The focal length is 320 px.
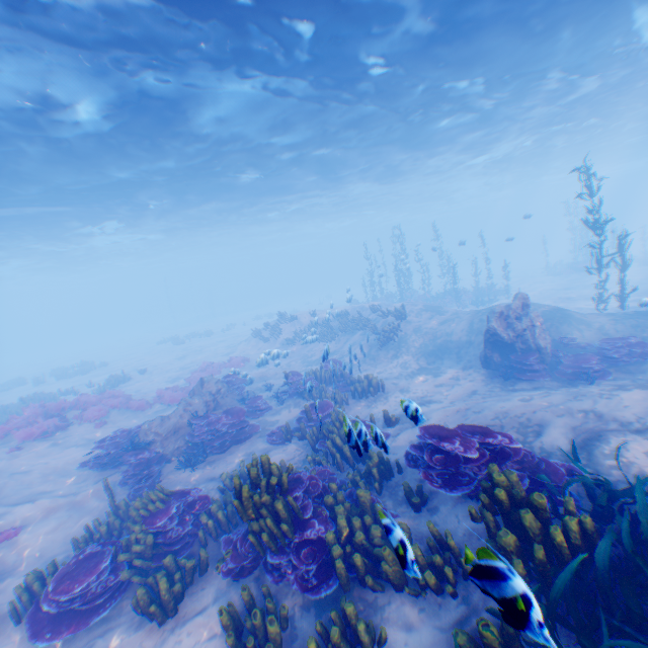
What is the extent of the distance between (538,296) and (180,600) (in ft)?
94.9

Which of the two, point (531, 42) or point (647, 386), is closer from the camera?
point (647, 386)

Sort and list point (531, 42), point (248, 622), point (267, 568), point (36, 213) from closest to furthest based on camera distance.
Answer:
point (248, 622) → point (267, 568) → point (531, 42) → point (36, 213)

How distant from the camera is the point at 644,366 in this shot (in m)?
10.7

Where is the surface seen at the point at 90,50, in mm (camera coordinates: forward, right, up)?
(9477, -6826, 8011)

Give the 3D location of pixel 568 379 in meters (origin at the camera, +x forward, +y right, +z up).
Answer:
(11.02, 8.32, -1.88)

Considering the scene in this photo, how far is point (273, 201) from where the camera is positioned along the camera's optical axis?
32594mm

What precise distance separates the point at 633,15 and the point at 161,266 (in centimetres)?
7977

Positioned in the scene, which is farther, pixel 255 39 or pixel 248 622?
pixel 255 39

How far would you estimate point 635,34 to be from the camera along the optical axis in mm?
14305

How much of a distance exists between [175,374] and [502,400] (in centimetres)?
2086

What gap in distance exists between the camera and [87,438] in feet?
42.9

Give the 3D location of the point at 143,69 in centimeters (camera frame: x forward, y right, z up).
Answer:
(1066, -595, 838)

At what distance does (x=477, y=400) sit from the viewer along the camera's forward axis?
9.54m

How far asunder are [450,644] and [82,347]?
65.0 m

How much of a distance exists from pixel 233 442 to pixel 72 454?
6.35m

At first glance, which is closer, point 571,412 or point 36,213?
point 571,412

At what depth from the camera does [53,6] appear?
7.95 metres

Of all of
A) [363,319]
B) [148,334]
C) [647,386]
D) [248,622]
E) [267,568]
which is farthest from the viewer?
[148,334]

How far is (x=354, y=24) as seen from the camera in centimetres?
1048

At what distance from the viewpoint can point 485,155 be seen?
99.0 ft

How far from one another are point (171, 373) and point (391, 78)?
2197 centimetres

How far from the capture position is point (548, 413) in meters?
7.00
